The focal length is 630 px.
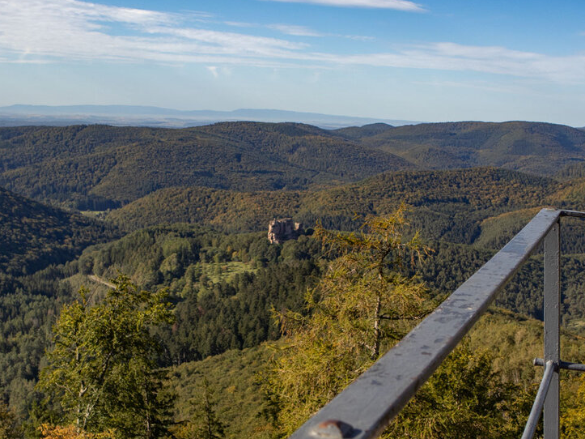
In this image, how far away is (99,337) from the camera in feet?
50.0

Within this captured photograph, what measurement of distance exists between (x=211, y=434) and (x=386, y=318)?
531 inches

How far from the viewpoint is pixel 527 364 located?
141 ft

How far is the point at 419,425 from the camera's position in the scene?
10831 millimetres

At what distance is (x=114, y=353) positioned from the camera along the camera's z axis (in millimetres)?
15755

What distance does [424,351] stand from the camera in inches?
32.2

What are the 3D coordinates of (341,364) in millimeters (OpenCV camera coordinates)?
(847, 2503, 10706)

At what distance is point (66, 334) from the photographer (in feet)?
50.7

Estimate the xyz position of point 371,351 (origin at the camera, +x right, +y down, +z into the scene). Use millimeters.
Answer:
(1351, 2276, 10640)

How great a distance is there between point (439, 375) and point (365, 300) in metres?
4.85

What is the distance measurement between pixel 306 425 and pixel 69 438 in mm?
15433

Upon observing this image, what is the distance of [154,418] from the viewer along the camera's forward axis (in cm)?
1952

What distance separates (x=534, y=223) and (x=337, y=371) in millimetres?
9054

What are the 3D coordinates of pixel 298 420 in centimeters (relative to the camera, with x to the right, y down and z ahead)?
(11, 354, 1085)

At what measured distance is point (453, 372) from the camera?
15.5 m

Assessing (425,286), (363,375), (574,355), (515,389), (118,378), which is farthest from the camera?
(574,355)

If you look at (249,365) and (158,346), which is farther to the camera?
(249,365)

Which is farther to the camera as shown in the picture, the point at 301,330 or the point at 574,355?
the point at 574,355

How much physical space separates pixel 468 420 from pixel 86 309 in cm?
993

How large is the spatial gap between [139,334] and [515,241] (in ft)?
49.9

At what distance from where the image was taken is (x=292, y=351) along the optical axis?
1211 centimetres

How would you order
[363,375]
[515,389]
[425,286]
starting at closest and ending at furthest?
[363,375] → [425,286] → [515,389]

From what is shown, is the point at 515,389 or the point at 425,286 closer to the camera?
the point at 425,286
